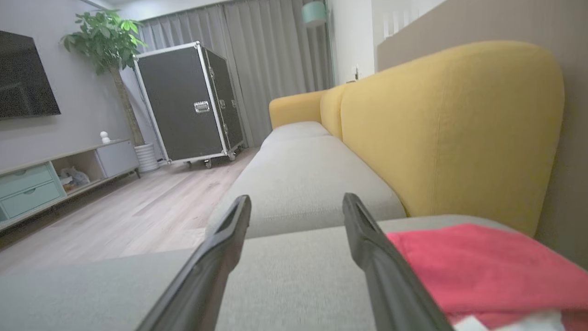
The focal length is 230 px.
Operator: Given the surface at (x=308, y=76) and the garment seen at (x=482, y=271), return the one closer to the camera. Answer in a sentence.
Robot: Comparing how far the surface at (x=308, y=76) and the garment seen at (x=482, y=271) are from the camera, the nearer is the garment seen at (x=482, y=271).
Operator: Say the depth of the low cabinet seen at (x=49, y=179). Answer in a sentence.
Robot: The distance from the camera to the low cabinet seen at (x=49, y=179) comes out to 1745 mm.
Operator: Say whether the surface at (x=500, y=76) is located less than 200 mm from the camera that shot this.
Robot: no
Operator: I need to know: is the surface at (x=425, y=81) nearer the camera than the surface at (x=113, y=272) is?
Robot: no
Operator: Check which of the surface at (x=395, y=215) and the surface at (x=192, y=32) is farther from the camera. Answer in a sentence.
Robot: Between the surface at (x=395, y=215) and the surface at (x=192, y=32), the object deeper in the scene is the surface at (x=192, y=32).
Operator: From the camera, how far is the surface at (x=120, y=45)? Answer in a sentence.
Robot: Looking through the camera, the surface at (x=120, y=45) is about 2677 mm away.
